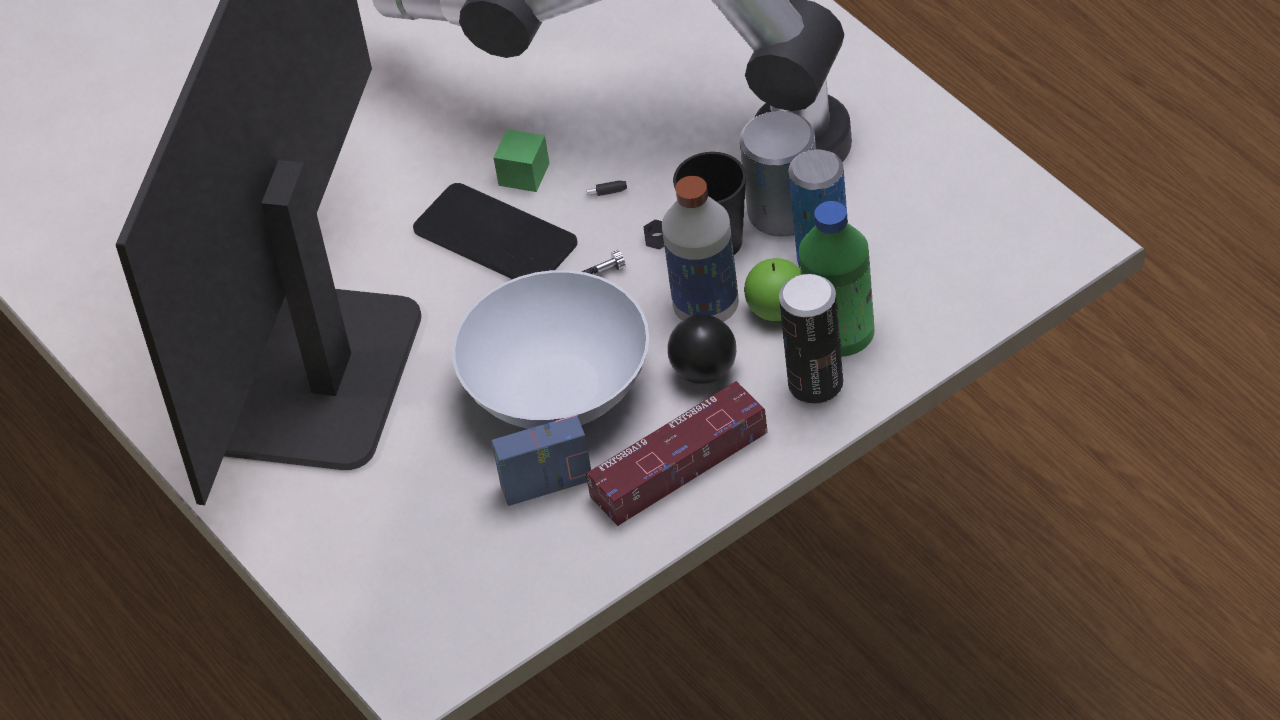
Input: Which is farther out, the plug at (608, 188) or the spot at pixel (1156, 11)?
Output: the spot at pixel (1156, 11)
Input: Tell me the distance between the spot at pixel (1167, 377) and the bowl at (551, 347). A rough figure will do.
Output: 1.1 m
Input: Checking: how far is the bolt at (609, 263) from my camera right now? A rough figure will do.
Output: 3.5 m
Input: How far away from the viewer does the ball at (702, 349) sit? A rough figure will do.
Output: 3.3 m
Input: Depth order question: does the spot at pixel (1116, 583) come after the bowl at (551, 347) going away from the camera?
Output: yes
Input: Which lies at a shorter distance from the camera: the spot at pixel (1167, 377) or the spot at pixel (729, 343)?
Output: the spot at pixel (729, 343)
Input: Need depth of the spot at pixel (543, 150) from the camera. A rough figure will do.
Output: 3.6 m
